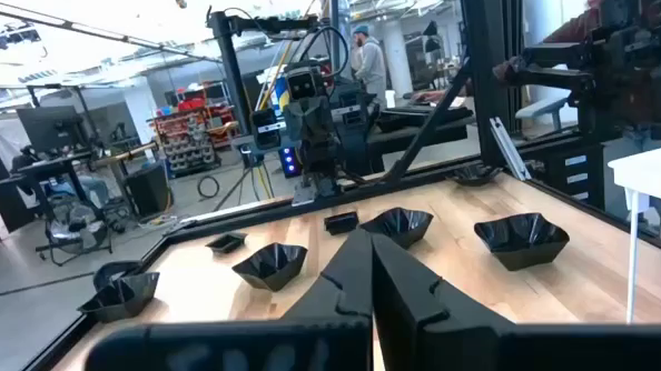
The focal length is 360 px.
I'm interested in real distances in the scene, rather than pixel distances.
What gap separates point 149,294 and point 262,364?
2.219 ft

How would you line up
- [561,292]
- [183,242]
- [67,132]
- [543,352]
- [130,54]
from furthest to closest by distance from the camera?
[130,54] → [67,132] → [183,242] → [561,292] → [543,352]

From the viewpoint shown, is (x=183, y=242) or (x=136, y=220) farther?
(x=136, y=220)

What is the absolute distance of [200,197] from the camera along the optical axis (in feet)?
12.934

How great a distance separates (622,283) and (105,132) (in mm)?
5028

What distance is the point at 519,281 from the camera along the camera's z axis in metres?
0.433

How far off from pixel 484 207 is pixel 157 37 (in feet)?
15.389

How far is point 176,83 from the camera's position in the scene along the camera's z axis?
4480 millimetres

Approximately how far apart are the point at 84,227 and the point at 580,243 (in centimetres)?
427.6

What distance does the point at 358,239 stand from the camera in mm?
101

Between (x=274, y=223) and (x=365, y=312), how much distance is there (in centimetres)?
78.7

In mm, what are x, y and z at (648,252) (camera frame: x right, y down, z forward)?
(371, 79, 405)

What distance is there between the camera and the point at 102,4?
404.0cm

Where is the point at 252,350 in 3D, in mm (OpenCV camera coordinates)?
(-8, 17, 36)

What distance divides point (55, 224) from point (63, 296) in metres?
1.524

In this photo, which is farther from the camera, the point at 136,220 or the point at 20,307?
the point at 136,220

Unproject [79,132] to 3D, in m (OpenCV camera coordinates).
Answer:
(-2.679, -0.565, 3.897)

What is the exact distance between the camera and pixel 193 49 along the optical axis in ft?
14.511

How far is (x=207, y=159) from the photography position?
4.659 m

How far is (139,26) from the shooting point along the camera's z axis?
4208 millimetres

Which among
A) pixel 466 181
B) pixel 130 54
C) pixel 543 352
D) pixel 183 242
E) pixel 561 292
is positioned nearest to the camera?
pixel 543 352

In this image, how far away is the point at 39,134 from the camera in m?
3.640

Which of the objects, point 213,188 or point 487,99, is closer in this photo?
point 487,99
